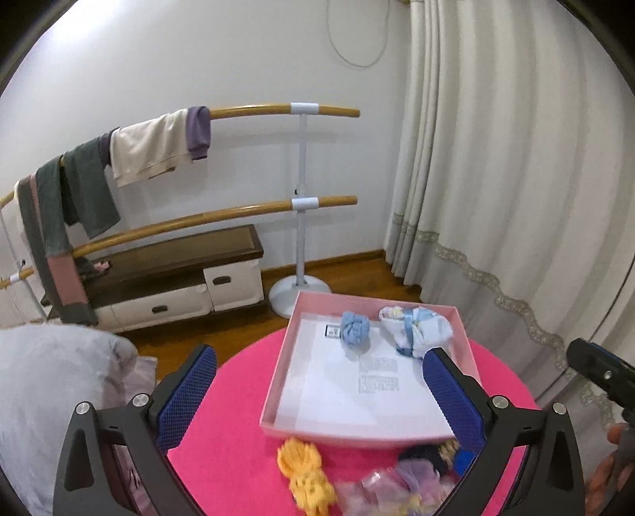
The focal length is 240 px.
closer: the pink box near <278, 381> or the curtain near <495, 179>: pink box
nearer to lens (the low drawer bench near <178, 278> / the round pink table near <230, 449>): round pink table
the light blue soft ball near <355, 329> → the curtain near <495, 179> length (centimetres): 104.4
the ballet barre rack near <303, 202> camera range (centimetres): 113.1
